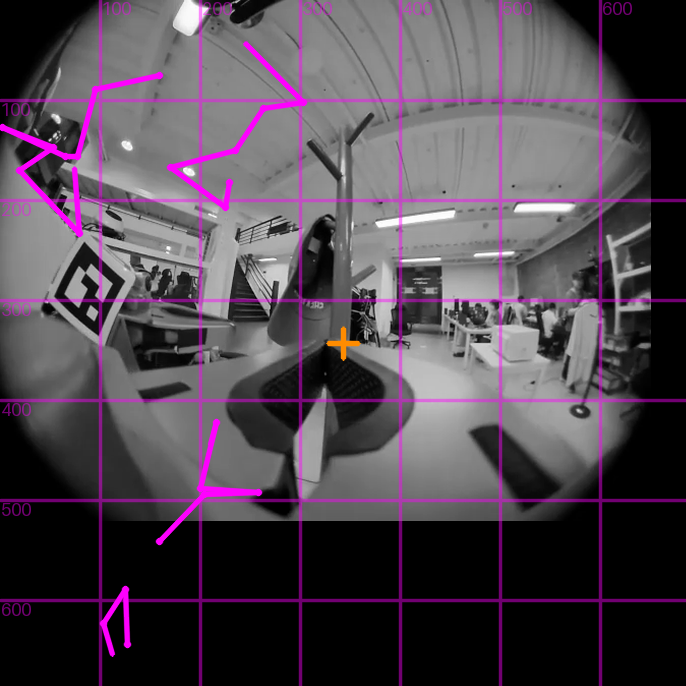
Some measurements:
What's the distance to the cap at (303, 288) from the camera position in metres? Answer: Approximately 0.3 m.
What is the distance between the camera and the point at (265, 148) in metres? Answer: Approximately 1.5 m.
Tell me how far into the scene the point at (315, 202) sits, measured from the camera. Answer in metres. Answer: Approximately 2.6 m.
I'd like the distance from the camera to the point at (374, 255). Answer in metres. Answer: Approximately 4.1 m.
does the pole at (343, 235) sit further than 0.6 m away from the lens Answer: No.
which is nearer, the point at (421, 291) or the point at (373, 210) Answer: The point at (373, 210).
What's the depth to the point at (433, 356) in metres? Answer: Approximately 2.6 m.
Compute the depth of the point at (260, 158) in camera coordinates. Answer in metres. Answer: Approximately 1.6 m.
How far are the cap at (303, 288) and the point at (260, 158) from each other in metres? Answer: Approximately 2.1 m.
